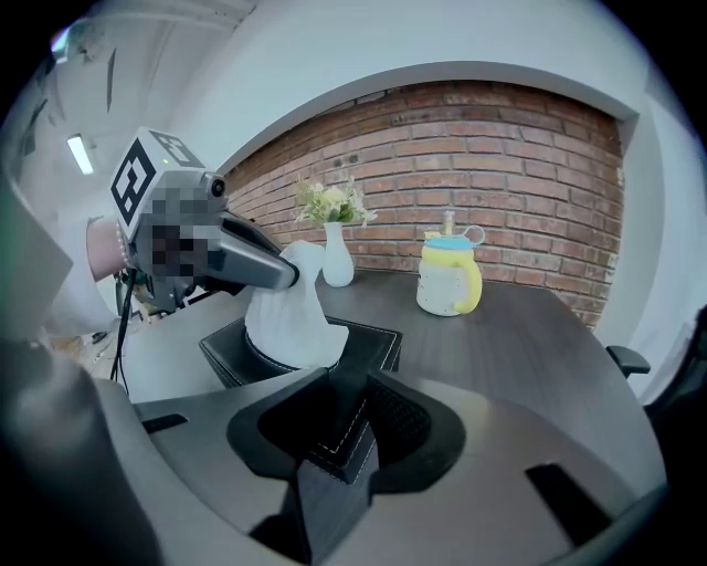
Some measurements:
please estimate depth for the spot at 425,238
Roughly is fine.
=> 34 cm
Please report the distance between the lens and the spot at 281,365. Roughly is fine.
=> 13 cm
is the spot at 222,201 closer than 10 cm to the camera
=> no
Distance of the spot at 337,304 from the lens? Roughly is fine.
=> 44 cm
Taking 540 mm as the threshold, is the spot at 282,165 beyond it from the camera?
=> yes
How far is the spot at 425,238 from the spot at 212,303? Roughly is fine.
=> 72 cm
